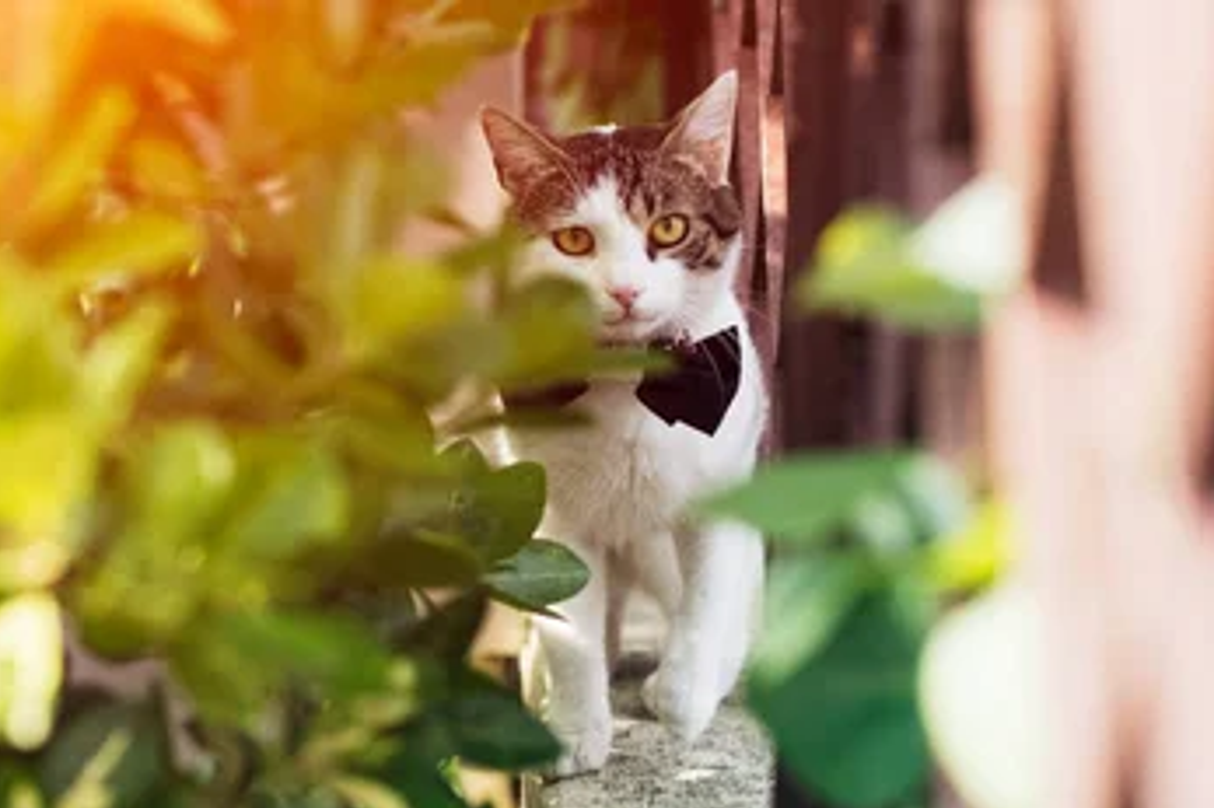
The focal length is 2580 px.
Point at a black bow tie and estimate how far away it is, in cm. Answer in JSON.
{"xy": [673, 386], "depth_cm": 105.2}
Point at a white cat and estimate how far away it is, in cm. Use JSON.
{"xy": [645, 424], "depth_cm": 109.8}
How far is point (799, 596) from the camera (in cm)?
57.7
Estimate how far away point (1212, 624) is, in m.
0.55
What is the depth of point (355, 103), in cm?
61.2
